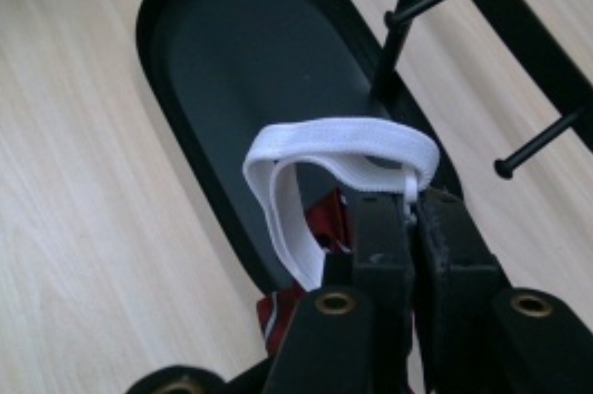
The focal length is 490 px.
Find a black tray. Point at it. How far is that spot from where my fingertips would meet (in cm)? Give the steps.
Where the fingertips would meet: pixel (394, 217), depth ~ 11.2 cm
Black tray: pixel (259, 47), depth ~ 36.7 cm
Forward = object depth - fingertip depth = 36.7 - 11.2 = 25.5 cm
Right of the fingertips ~ -8.2 cm
Down from the fingertips ~ -11.3 cm
Straight-line distance = sqrt(forward**2 + right**2 + down**2) = sqrt(25.5**2 + (-8.2)**2 + (-11.3)**2) = 29.1 cm
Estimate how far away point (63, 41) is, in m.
0.352
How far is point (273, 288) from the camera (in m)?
0.323
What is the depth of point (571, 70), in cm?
17.1
